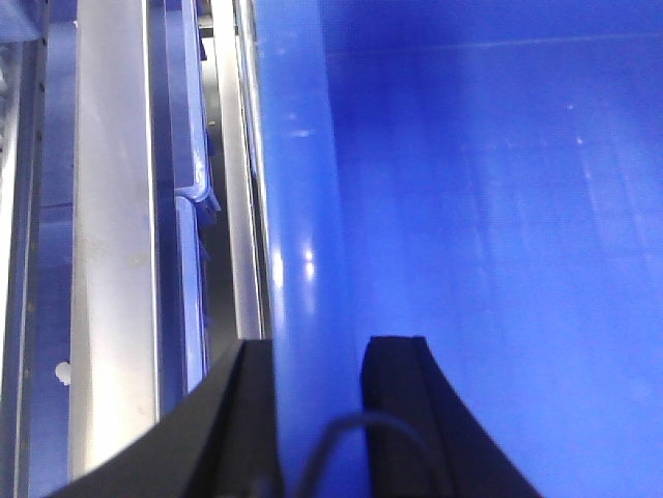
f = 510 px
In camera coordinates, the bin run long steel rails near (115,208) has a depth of 253 mm.
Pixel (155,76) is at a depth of 288 mm.
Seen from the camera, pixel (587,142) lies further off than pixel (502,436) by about 44 mm.
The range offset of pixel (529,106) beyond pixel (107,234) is 47 mm.
